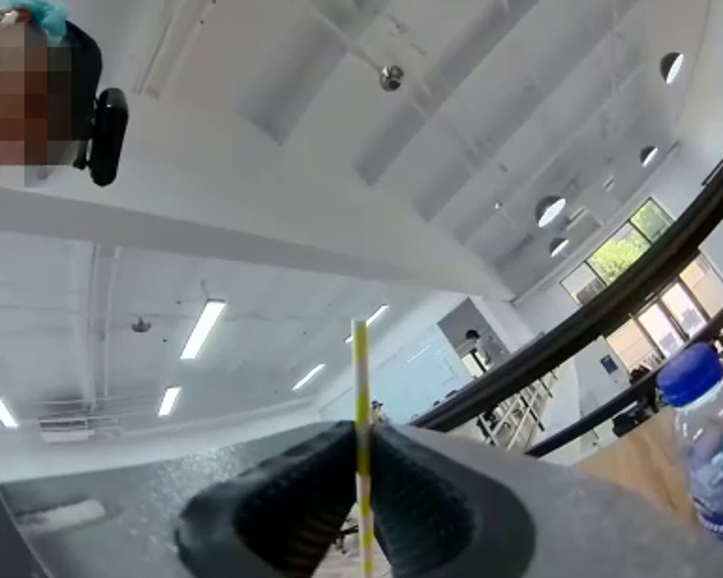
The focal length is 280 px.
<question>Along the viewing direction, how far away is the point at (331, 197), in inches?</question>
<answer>approximately 102.7 in</answer>
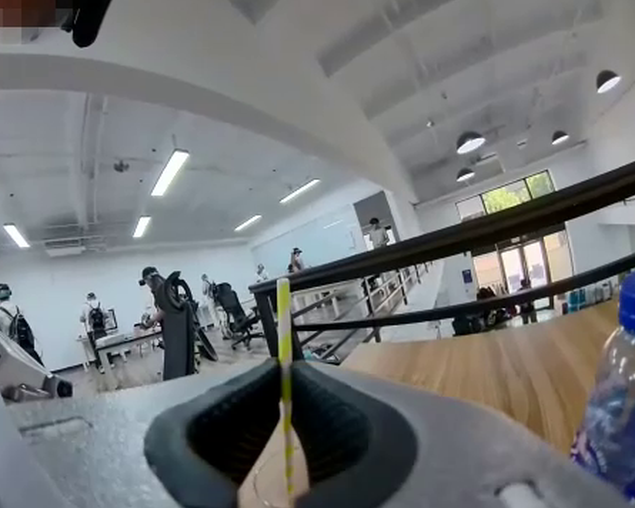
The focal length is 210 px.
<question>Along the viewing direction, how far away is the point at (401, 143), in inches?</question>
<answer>approximately 206.3 in</answer>
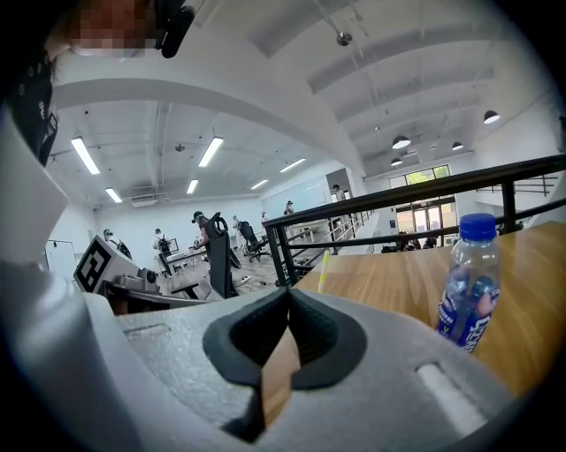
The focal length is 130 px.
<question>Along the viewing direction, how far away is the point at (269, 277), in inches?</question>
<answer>approximately 98.9 in</answer>
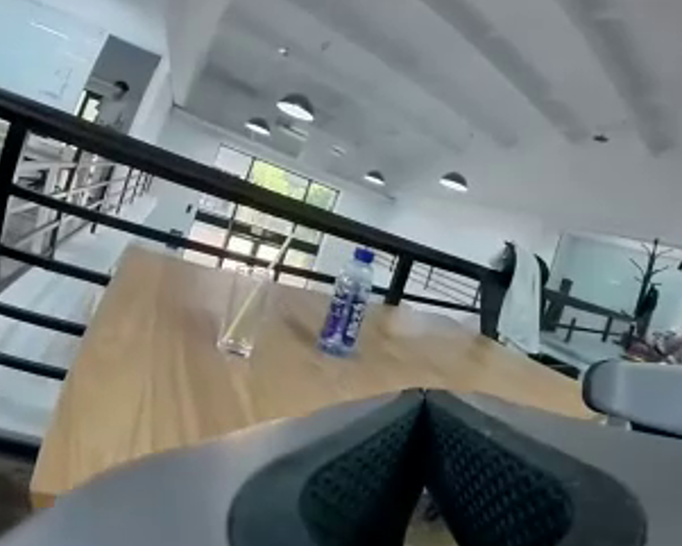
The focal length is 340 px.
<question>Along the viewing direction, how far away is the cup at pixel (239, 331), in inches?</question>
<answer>approximately 22.2 in</answer>
